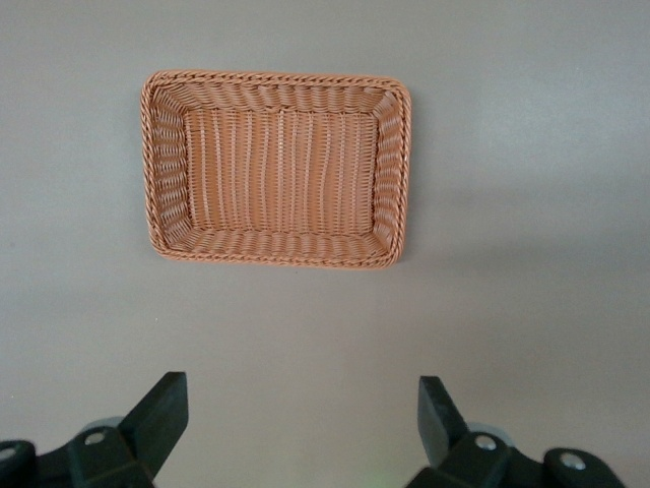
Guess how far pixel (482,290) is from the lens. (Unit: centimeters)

59.6

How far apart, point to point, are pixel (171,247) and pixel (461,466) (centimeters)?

52.7

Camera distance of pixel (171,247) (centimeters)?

55.4

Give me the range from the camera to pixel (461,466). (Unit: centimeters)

9.6

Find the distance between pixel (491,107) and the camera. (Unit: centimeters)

54.6

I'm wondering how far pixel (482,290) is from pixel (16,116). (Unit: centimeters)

73.7

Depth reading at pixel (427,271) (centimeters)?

59.4

